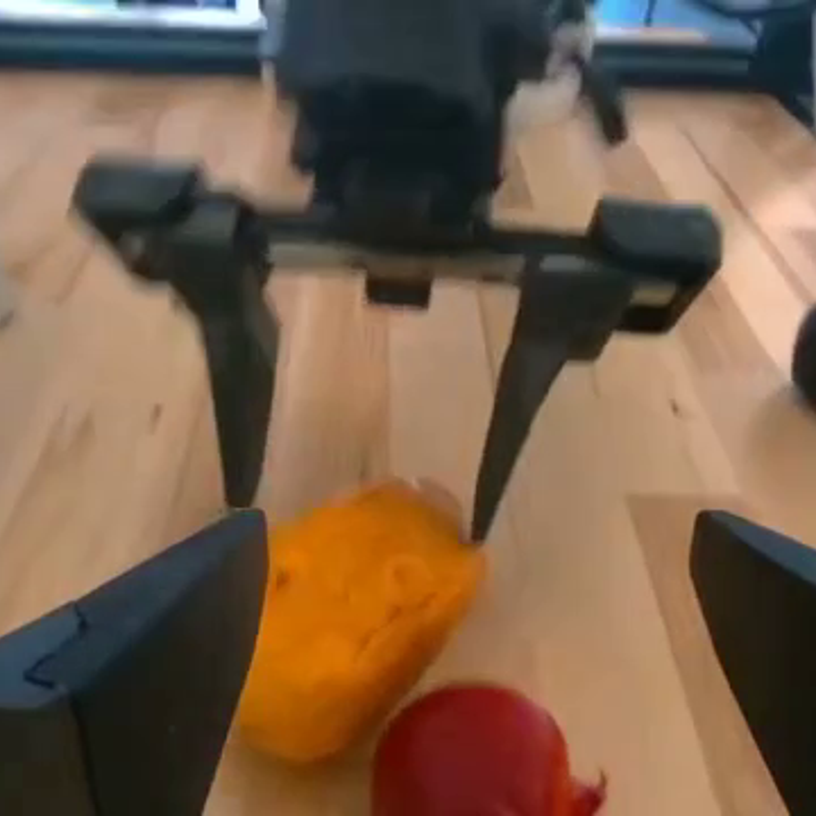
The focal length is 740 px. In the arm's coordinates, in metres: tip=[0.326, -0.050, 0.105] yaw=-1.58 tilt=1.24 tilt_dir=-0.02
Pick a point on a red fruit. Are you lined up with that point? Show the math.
Red fruit: pixel (468, 749)
Going straight down, the gripper lands at: (463, 784)
Gap right in the image: about 0.002 m
Gap up in the image: about 0.008 m
Image right, in the arm's axes = (cos(yaw), sin(yaw)) = (cos(-1.58), sin(-1.58)) = (-0.009, -1.000)
Image up, in the arm's axes = (-sin(yaw), cos(yaw)) = (1.000, -0.009)
Move = gap right * image right + gap up * image up = 0.002 * (-0.009, -1.000) + 0.008 * (1.000, -0.009) = (0.008, -0.002) m
Target = tip + move = (0.326, -0.050) + (0.008, -0.002) = (0.334, -0.052) m
Distance to move = sqrt(0.008^2 + (-0.002)^2) = 0.008 m
Lined up (within 0.02 m)? 0.008 < 0.02, so yes
